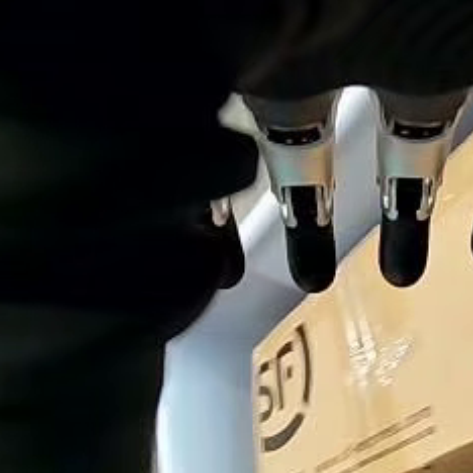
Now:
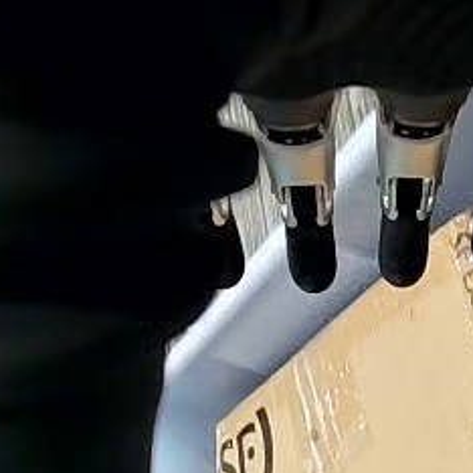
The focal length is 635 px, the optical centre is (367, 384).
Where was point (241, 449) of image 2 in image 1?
[279, 370]
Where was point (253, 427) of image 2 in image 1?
[292, 345]
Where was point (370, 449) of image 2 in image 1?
[418, 353]
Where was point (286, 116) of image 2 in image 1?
on the gripper
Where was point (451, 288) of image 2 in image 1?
out of view
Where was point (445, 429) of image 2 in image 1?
out of view
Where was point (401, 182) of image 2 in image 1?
on the gripper
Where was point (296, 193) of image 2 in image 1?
on the gripper
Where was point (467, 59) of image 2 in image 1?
on the gripper
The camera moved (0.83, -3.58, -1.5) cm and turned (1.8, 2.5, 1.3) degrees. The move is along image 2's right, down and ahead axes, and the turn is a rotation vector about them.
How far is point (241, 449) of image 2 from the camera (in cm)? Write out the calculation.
Match in image 1: (279, 370)
Lens distortion: small
Without the rotation = (279, 370) rotated by (-1.8, -2.5, -1.3) degrees = (251, 392)
Shift in y = 392 − 449 = -57 px
Pixels from centre = 392 − 384 = 8 px
Depth = (focal length × move down − pixels from centre × move ahead) / shift = (635 × (-3.58) − 8 × (-1.5)) / (-57) = (-2273.3 − (-12)) / (-57) = -2261.3 / (-57) = 39.7 cm
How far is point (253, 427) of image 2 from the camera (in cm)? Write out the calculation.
Match in image 1: (292, 345)
Lens distortion: small
Without the rotation = (292, 345) rotated by (-1.8, -2.5, -1.3) degrees = (263, 367)
Shift in y = 367 − 427 = -60 px
Pixels from centre = 367 − 384 = -17 px
Depth = (focal length × move down − pixels from centre × move ahead) / shift = (635 × (-3.58) − (-17) × (-1.5)) / (-60) = (-2273.3 − 25.5) / (-60) = -2298.8 / (-60) = 38.3 cm
